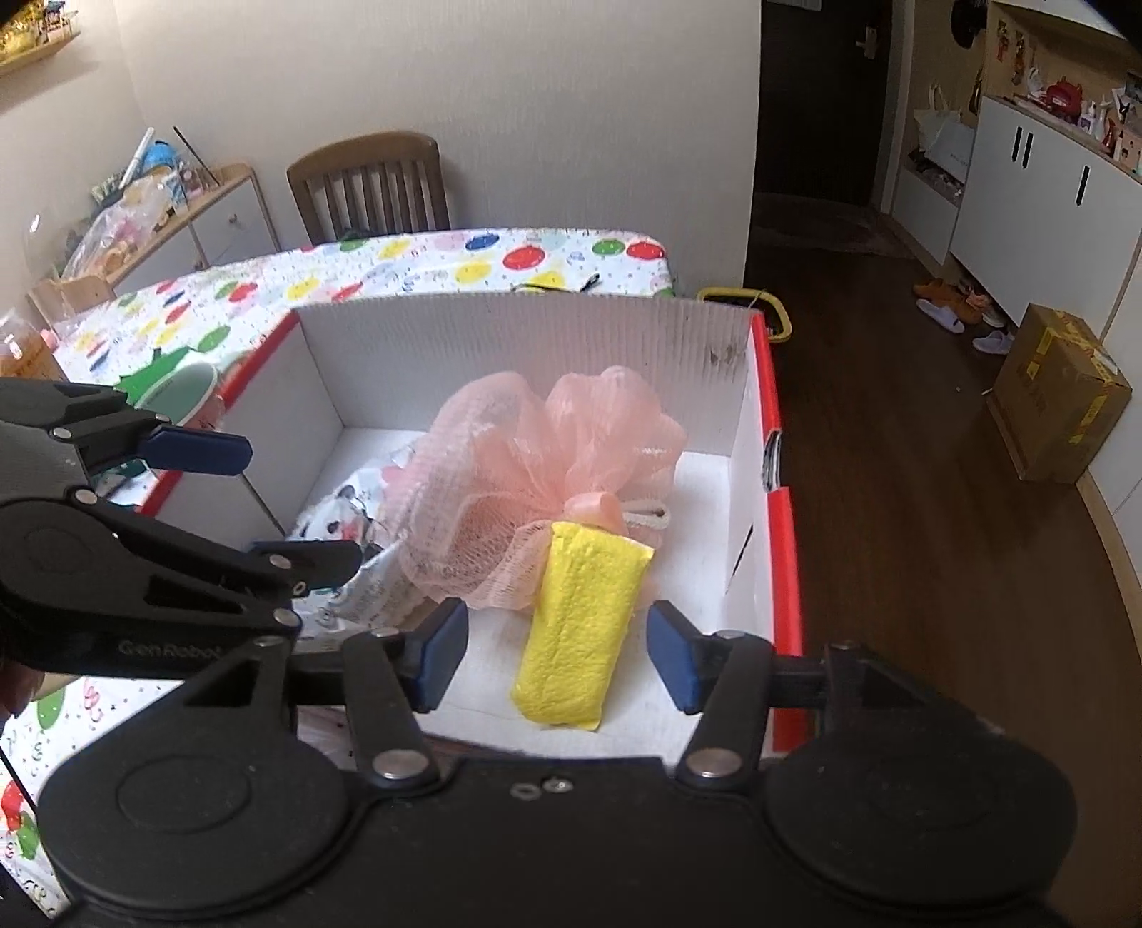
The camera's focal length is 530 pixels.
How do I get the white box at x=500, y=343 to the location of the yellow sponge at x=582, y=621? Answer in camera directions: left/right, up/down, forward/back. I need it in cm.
right 4.2 cm; down 13.3 cm; back 7.2 cm

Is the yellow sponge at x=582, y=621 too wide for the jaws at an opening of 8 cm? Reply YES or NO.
NO

